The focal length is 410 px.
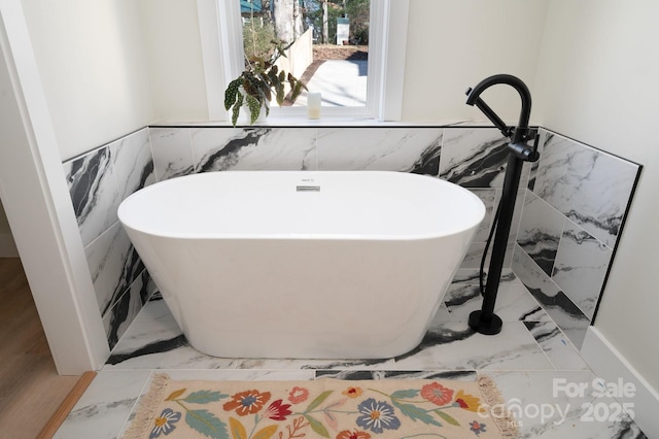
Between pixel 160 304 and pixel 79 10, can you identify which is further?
pixel 160 304

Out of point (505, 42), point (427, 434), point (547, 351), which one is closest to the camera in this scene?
point (427, 434)

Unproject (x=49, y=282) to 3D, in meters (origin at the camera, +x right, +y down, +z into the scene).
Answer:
(-1.00, 0.23, 1.45)

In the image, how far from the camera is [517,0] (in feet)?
6.49

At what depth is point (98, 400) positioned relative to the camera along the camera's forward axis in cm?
149

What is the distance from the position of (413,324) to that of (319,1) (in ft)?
5.82

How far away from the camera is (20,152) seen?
1270 millimetres

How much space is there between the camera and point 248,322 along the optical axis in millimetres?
1587

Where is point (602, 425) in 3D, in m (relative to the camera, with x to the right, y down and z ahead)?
(0.94, 0.71, 1.39)

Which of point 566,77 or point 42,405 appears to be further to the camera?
point 566,77

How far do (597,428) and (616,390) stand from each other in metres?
0.18

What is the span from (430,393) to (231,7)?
2.10 meters

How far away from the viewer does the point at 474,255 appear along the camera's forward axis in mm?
2357

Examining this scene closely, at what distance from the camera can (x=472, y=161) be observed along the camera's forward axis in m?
2.16

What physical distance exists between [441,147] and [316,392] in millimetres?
1361

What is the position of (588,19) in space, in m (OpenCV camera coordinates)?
(1.08, -0.83, 1.69)

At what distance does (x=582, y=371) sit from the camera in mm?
1608

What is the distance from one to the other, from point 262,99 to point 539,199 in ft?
4.95

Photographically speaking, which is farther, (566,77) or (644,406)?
(566,77)

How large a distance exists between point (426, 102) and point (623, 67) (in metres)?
0.89

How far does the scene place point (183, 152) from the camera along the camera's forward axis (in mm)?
2170

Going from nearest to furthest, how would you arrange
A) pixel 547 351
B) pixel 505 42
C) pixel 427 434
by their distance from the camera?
pixel 427 434 < pixel 547 351 < pixel 505 42

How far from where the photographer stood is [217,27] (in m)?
2.05
